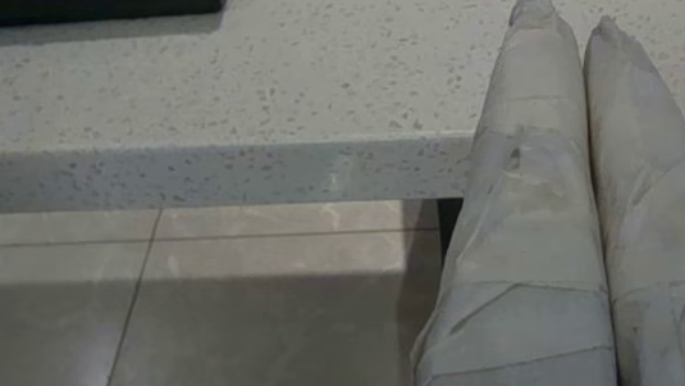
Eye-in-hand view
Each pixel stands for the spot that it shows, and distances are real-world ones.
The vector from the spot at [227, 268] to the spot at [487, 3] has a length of 1.08 m.
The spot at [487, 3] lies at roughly 0.38 m from the camera.
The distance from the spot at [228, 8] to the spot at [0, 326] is 1.14 m.
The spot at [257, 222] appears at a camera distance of 1.45 m.
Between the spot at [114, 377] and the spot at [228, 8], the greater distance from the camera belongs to the spot at [114, 377].
